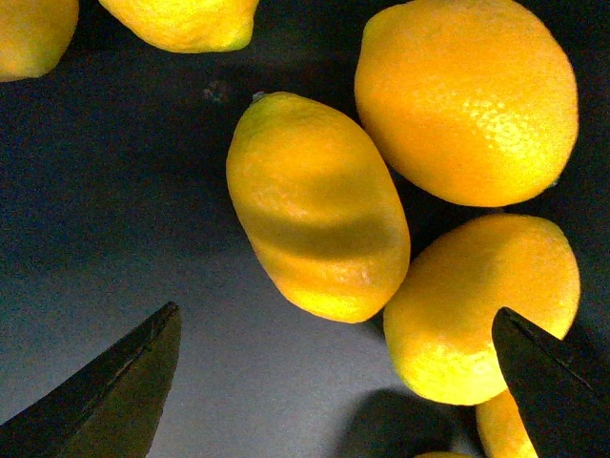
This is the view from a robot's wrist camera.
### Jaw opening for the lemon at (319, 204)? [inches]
About 2.0 inches across.

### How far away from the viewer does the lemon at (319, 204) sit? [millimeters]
Approximately 113 millimeters.

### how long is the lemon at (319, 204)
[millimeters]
Best guess, 82 millimeters.

